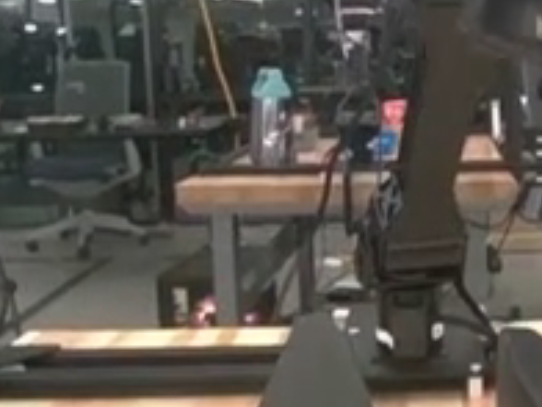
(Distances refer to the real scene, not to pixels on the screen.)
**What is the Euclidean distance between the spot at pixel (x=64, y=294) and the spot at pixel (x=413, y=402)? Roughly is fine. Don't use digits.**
Eleven feet.

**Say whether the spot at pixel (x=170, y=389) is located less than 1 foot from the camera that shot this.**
No.

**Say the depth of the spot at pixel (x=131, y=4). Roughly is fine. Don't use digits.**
Fifteen feet.

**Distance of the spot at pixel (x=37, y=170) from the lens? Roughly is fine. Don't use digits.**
Fourteen feet.

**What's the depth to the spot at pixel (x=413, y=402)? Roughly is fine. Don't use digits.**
Two feet.

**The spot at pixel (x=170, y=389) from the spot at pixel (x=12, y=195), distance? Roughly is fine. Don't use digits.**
Twelve feet.

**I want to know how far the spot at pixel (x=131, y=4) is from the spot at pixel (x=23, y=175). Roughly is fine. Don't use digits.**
Three feet.

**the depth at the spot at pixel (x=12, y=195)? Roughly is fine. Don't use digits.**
Fourteen feet.

